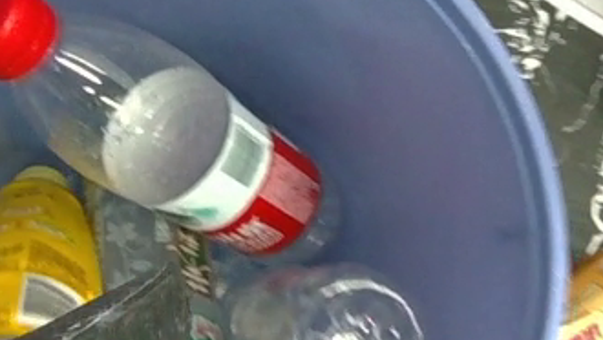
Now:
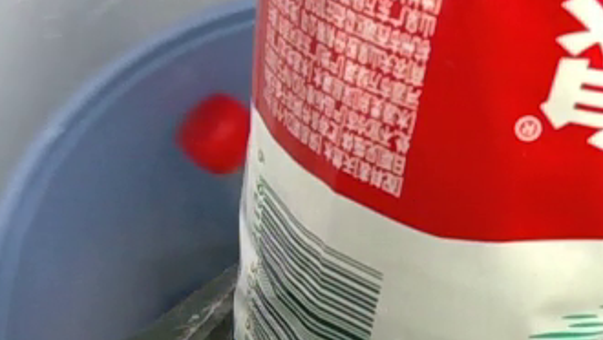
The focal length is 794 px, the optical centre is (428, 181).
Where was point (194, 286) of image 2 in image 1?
out of view
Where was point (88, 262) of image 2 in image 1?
out of view
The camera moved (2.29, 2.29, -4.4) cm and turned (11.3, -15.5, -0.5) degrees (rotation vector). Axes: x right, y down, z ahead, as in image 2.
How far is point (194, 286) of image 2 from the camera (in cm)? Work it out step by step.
Match in image 1: out of view, so can't triangulate
Depth ≈ 45.1 cm
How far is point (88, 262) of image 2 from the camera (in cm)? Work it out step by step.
Match in image 1: out of view, so can't triangulate
Depth ≈ 33.0 cm
